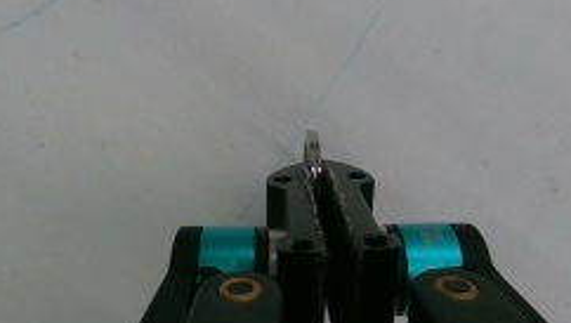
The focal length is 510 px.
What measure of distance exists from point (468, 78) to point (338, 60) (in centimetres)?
3.6

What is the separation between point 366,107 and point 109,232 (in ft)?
0.243

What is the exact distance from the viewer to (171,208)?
128 mm

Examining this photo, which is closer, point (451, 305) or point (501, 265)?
point (451, 305)

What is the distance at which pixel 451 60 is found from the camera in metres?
0.143

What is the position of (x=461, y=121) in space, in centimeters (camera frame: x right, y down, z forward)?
(4.7, -1.1, 14.0)

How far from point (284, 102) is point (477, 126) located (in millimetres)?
52

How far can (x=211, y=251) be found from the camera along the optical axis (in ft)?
0.277

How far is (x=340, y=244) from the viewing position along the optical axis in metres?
0.084

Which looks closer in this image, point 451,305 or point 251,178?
point 451,305

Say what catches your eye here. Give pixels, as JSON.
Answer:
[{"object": "small metal ring", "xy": [310, 147]}]

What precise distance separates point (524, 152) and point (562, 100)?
19 millimetres

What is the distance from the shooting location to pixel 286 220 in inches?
3.55

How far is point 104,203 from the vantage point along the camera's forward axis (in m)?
0.127

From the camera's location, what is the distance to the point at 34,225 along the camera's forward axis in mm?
124

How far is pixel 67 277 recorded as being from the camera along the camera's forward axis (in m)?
0.122

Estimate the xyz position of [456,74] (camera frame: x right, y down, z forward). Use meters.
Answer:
(0.046, -0.023, 0.142)
